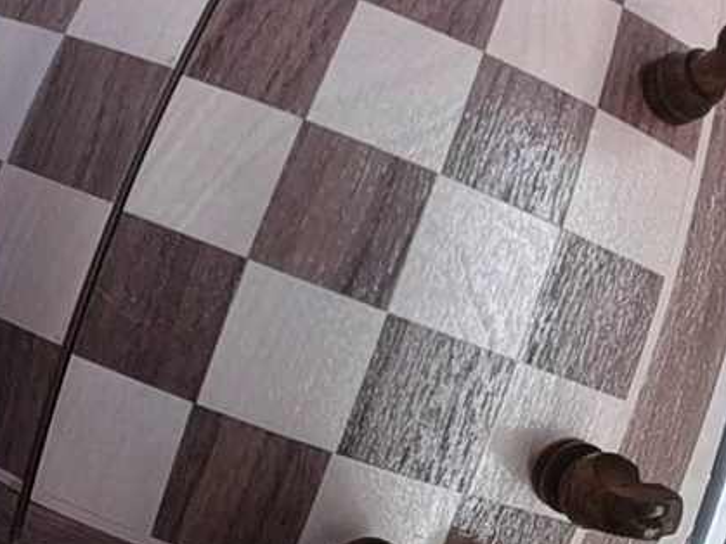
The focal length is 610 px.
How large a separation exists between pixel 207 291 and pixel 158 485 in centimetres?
4.1

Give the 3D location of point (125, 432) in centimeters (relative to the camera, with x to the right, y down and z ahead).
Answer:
(-4.8, 3.2, 11.5)

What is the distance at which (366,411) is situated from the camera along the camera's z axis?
0.399 ft

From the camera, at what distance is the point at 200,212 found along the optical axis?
11.9 centimetres

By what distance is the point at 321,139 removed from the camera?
0.123 m

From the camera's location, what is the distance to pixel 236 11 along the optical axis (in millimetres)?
122

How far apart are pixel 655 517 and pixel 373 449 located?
0.188 feet

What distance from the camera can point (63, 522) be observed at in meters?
0.112

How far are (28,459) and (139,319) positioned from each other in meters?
0.040

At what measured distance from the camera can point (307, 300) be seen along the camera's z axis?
12.1cm

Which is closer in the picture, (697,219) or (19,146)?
(19,146)

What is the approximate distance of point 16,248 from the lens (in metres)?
0.114

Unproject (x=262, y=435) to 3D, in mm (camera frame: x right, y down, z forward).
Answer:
(-20, 33, 119)

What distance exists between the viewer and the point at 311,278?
4.78 inches

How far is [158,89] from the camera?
119 mm

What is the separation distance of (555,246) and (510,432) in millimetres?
41

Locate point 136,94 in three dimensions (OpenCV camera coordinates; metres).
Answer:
(-0.047, -0.037, 0.118)

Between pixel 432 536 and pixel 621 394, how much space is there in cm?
5.3
